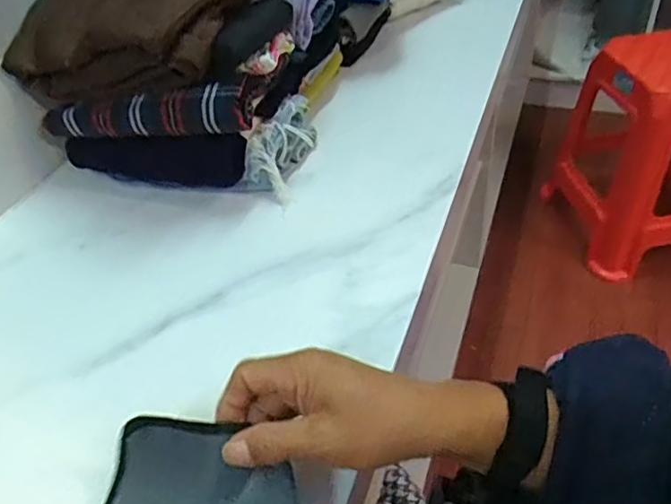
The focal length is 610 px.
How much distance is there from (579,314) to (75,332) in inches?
55.52

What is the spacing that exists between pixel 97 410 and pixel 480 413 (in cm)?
31.4

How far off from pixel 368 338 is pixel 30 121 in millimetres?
473

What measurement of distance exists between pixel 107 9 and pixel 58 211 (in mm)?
232

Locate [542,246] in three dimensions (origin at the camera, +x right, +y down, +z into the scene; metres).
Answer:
(0.570, -0.016, 1.657)

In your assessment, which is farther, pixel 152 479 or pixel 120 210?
pixel 120 210

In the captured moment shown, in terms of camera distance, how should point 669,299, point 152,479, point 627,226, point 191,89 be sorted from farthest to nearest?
point 669,299 > point 627,226 > point 191,89 > point 152,479

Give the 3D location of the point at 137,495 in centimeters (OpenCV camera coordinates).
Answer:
(-13.1, 16.2, 41.1)

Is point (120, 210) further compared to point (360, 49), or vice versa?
point (360, 49)

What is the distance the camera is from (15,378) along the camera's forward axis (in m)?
0.534

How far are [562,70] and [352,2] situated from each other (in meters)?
1.598

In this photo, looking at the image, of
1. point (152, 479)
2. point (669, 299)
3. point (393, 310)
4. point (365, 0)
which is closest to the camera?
point (152, 479)

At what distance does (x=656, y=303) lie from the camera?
5.371ft

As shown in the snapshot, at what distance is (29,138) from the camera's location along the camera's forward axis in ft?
2.313

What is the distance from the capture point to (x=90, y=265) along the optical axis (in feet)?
2.104

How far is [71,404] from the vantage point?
50.9cm

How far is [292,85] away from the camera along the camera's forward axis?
76.9cm

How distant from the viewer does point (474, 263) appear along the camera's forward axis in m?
1.508

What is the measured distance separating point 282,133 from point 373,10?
12.07 inches

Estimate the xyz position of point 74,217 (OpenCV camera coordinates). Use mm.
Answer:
(-294, -39, 689)

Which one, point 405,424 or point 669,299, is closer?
point 405,424

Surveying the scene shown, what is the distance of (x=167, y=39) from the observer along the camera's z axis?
57.0 centimetres

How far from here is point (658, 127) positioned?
1386 mm
